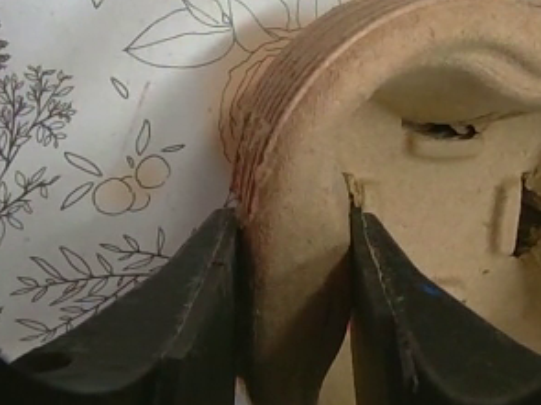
Need depth of the surface at (4, 226) from the camera. 0.160 metres.
Need depth of the surface at (19, 193) from the camera. 0.160 metres.
Need depth of the surface at (505, 328) from the camera. 0.184 metres.
Need depth of the surface at (220, 261) from the camera. 0.113 metres.
Need depth of the surface at (321, 131) from the camera. 0.113 metres.
Need depth of the surface at (356, 306) from the camera. 0.114 metres.
